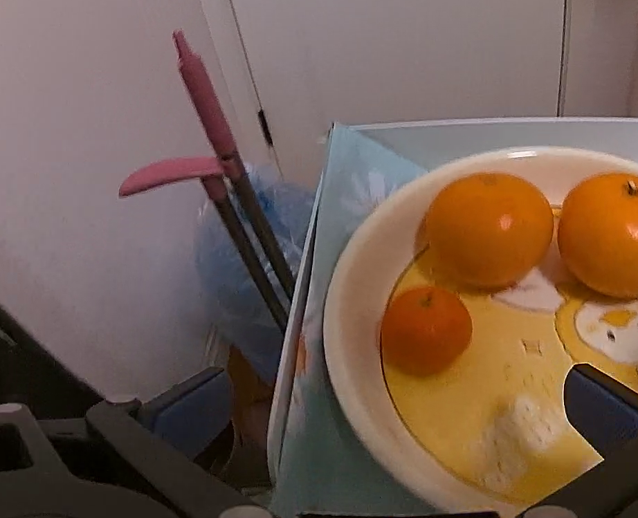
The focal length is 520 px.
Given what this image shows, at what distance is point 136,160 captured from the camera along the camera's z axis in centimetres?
88.9

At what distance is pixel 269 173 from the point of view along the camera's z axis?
2.893 ft

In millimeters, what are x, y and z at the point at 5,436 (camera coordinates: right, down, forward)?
(-62, 34, 83)

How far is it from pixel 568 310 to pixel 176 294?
0.892m

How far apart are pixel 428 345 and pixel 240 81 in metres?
1.164

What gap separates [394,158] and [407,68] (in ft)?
3.151

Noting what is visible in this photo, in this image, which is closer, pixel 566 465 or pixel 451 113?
pixel 566 465

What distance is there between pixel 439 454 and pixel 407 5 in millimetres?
1064

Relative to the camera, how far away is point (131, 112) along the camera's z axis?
0.863 meters

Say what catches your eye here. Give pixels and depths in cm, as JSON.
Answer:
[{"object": "small darker mandarin", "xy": [427, 331], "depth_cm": 19.6}]

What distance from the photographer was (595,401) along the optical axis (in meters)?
0.108

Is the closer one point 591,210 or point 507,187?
point 591,210

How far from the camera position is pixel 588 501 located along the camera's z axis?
5.9cm

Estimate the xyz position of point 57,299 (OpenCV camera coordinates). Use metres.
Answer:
(-0.379, 0.057, 0.677)

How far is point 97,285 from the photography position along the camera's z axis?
774mm

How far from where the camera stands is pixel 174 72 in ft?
3.264

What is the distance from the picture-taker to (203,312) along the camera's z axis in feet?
3.652

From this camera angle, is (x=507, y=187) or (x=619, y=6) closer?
(x=507, y=187)
